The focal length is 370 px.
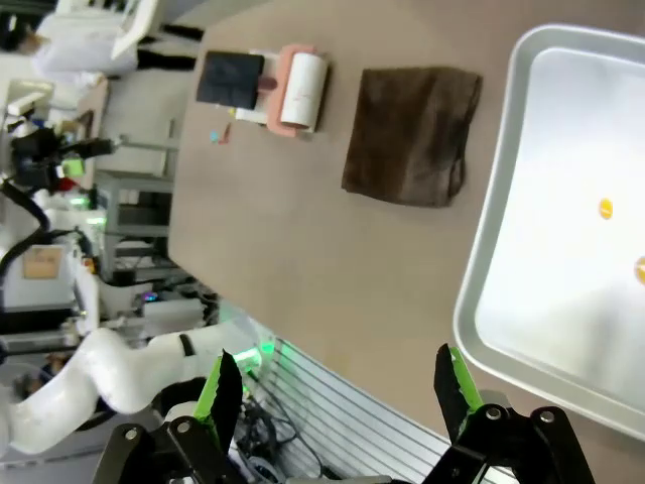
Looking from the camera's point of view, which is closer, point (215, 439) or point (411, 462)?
point (215, 439)

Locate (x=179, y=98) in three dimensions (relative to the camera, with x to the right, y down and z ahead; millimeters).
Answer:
(-1323, -1393, 3045)

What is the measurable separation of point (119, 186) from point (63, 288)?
372.9 cm

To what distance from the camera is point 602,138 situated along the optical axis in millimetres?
265

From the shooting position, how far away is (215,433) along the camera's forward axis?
0.315ft

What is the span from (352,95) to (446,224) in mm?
226

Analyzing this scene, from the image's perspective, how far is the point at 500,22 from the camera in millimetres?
326

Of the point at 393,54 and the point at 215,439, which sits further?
the point at 393,54

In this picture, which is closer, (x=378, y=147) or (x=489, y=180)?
(x=489, y=180)

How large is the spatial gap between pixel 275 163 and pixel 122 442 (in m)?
0.54

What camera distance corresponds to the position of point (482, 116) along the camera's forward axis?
0.35m

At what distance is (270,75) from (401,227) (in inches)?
11.36

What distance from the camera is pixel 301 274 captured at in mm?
547

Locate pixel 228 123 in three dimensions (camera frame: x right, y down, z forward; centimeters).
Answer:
(-18.8, -24.9, 69.0)

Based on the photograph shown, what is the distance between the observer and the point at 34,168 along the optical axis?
1.389 feet

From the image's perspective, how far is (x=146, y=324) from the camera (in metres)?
2.13

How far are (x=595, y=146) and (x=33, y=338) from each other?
5.76 m

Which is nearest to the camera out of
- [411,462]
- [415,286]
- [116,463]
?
[116,463]

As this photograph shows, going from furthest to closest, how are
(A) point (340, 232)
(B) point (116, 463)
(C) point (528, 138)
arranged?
(A) point (340, 232), (C) point (528, 138), (B) point (116, 463)

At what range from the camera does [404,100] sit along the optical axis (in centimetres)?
40.9

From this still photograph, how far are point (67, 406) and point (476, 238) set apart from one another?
72.0 cm

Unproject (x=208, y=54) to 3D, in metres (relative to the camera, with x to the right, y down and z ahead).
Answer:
(-0.169, -0.285, 0.472)

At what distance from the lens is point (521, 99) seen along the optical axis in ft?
1.02
